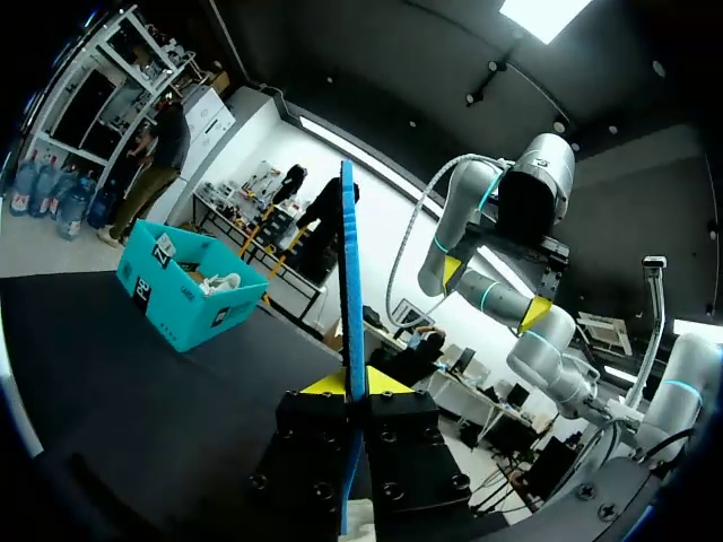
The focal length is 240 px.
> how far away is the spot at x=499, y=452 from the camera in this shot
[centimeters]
Approximately 275.2 cm.
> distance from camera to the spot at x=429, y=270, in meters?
0.691 m or so.
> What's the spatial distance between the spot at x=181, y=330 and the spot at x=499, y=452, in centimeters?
Best guess: 469.9 cm.
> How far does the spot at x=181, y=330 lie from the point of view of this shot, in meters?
About 0.373 m.
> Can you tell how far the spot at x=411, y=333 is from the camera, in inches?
Somewhere near 129.8 in.
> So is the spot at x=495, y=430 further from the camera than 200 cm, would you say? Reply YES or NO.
YES
